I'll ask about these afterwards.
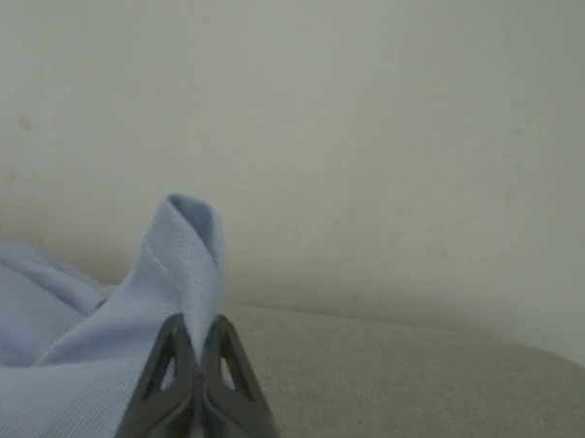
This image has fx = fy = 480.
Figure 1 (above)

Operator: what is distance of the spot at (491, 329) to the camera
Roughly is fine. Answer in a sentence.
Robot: The spot at (491, 329) lies at roughly 48 centimetres from the camera.
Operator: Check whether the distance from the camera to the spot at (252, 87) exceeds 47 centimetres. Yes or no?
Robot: no
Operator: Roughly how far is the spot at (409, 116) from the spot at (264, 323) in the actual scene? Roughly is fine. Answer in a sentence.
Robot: The real-world distance between the spot at (409, 116) and the spot at (264, 323) is approximately 15 centimetres.
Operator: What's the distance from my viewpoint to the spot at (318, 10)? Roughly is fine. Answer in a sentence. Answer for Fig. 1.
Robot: In camera coordinates, the spot at (318, 10) has a depth of 26 centimetres.
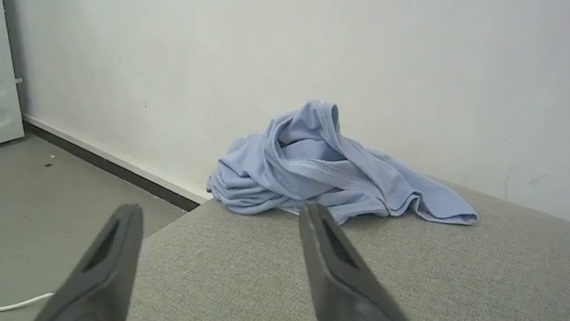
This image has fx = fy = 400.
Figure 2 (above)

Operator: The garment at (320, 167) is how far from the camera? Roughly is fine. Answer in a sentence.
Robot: The distance from the camera to the garment at (320, 167) is 39 centimetres.
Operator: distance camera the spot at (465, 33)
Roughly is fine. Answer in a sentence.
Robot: The z-distance from the camera to the spot at (465, 33) is 64 centimetres.
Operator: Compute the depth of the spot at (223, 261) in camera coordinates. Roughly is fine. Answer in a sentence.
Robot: From where the picture was taken, the spot at (223, 261) is about 37 centimetres away.
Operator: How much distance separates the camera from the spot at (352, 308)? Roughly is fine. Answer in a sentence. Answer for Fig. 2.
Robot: The spot at (352, 308) sits 8 centimetres from the camera.
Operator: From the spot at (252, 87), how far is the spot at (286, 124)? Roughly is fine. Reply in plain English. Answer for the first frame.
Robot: Straight-line distance, the spot at (252, 87) to the spot at (286, 124): 3 centimetres.
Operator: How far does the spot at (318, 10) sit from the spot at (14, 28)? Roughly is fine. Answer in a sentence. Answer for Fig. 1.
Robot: A straight line from the spot at (14, 28) to the spot at (318, 10) would be 16 centimetres long.
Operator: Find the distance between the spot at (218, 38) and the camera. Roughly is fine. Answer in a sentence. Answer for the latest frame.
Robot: The distance between the lens and the spot at (218, 38) is 88 centimetres.
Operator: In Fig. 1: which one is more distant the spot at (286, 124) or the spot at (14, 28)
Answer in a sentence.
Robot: For the spot at (286, 124) versus the spot at (14, 28), the deeper object is the spot at (286, 124).
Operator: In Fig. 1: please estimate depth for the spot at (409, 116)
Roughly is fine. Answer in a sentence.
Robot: The z-distance from the camera to the spot at (409, 116) is 31 centimetres.
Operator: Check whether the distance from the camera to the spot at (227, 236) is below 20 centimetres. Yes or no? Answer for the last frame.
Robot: no
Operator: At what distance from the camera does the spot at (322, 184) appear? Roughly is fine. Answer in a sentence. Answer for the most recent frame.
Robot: The spot at (322, 184) sits 41 centimetres from the camera.
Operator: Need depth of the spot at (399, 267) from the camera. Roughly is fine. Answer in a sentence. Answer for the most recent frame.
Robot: The photo places the spot at (399, 267) at a depth of 37 centimetres.
